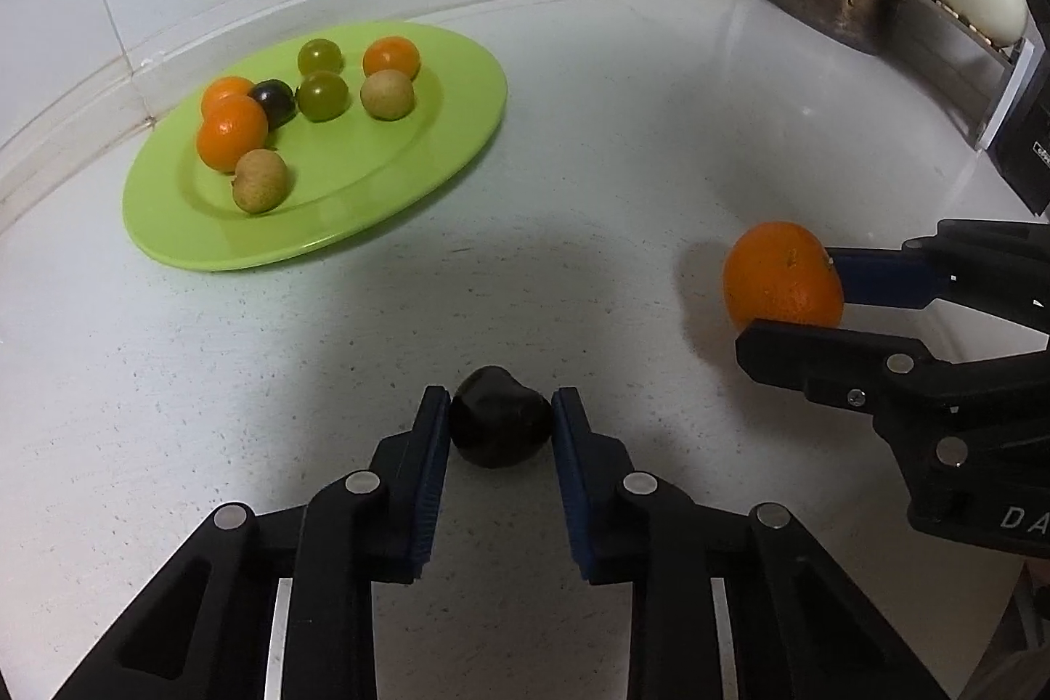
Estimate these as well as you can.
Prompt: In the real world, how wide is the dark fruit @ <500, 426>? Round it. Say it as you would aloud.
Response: three centimetres

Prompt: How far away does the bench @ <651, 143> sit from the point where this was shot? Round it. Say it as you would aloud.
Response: twenty-one centimetres

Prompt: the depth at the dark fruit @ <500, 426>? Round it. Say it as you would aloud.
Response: eleven centimetres

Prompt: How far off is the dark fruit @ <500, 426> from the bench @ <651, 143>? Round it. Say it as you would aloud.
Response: seventeen centimetres

